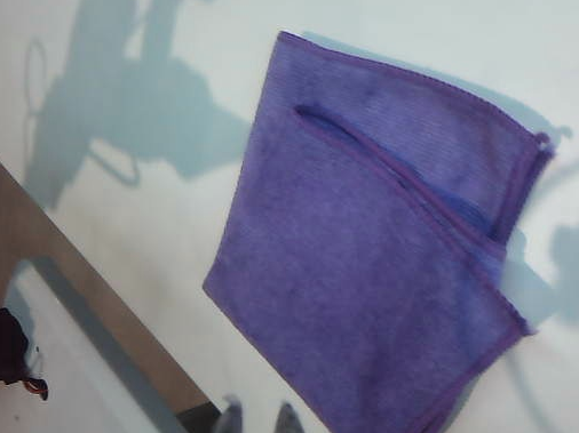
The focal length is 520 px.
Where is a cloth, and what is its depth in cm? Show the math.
Location: (379, 277)
Edge pixels: (330, 430), (434, 78)
Apparent span = √((434 - 330)² + (430 - 78)²) = 367 px
Physical span ≈ 17.2 cm
Distance = focal length · physical span / apparent span = 520 · 17.2 / 367 = 24.4 cm
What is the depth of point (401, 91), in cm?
23.0
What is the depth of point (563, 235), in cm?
20.7
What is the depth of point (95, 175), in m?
0.41
